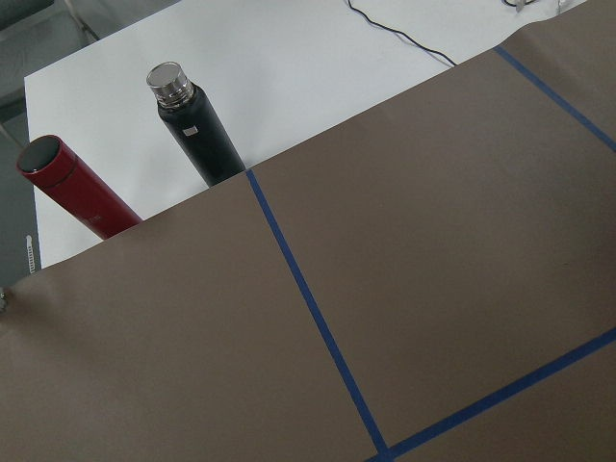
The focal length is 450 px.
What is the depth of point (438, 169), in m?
0.56
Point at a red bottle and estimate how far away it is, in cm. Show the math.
Position in the image: (48, 163)
Endpoints: (61, 206), (94, 172)
Apparent size = sqrt((94 - 61)^2 + (206 - 172)^2) = 47 px
True size ≈ 6.1 cm
Depth = focal length * true size / apparent size = 450 * 6.1 / 47 = 58.4 cm
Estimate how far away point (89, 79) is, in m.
1.01
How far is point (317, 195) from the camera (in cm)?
58.5
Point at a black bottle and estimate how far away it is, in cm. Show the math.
Position in the image: (187, 113)
Endpoints: (172, 134), (213, 110)
Apparent size = sqrt((213 - 172)^2 + (134 - 110)^2) = 48 px
True size ≈ 6.5 cm
Depth = focal length * true size / apparent size = 450 * 6.5 / 48 = 60.9 cm
